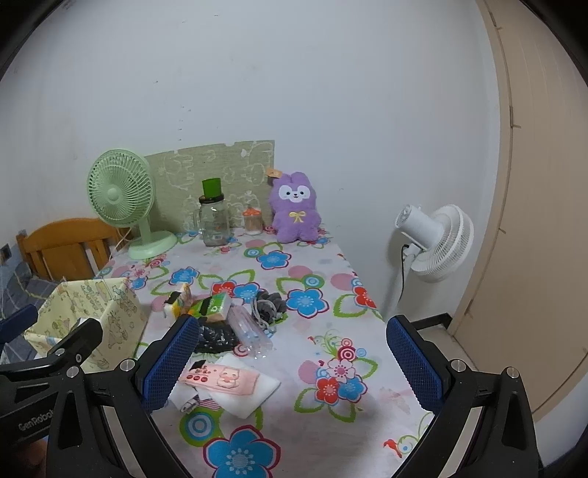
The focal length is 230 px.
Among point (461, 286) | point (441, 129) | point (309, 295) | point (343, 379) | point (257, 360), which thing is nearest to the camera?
point (343, 379)

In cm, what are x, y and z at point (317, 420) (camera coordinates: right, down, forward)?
(2.9, 19.6, 21.1)

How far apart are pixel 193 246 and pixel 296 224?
304mm

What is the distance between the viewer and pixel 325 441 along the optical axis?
0.606ft

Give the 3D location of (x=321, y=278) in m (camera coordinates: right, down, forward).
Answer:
(0.061, 0.055, 0.475)

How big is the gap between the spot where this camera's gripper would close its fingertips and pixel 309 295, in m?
0.30

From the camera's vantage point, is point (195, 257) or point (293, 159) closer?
point (195, 257)

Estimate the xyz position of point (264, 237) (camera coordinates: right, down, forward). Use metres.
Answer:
(-0.082, -0.043, 0.668)

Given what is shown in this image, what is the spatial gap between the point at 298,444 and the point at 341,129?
0.78 m

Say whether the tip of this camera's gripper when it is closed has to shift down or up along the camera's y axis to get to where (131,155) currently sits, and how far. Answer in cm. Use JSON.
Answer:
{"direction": "up", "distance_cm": 26.8}

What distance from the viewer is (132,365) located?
6.2 centimetres

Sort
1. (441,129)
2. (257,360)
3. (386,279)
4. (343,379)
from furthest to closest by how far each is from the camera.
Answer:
(386,279) → (441,129) → (257,360) → (343,379)

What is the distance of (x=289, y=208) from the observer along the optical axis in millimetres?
617

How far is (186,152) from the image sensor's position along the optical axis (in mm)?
613

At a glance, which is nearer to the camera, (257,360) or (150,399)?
(150,399)

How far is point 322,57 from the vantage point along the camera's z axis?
0.52 meters

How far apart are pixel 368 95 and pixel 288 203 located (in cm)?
46.3

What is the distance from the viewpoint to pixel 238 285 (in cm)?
45.5

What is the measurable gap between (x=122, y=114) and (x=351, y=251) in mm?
991

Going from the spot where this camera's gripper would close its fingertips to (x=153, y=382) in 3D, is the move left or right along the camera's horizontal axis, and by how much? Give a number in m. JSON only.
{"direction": "left", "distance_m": 0.051}

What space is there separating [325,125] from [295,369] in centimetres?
66.9

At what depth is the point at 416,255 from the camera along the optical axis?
0.69 m

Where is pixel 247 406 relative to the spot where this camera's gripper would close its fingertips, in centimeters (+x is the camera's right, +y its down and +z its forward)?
(-5.2, 13.9, 8.2)

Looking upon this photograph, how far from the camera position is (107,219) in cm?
45.9

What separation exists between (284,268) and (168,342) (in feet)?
1.42

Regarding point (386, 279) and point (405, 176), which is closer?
point (405, 176)

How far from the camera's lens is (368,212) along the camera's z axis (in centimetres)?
78.3
